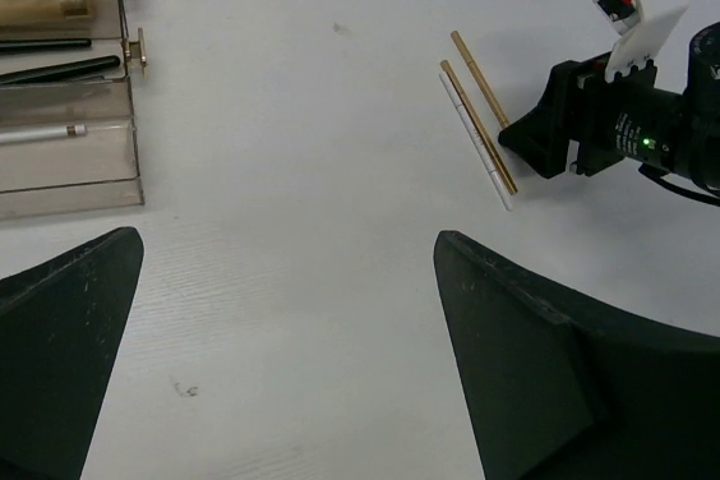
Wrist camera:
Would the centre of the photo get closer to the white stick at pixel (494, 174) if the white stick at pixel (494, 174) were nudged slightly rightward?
no

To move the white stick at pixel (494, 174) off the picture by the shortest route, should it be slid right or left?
right

